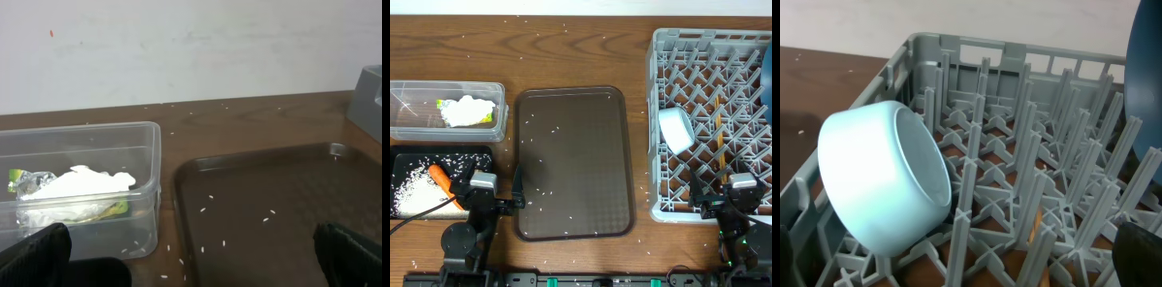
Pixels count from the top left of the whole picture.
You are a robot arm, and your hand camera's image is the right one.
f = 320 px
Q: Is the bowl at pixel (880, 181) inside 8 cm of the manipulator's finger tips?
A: No
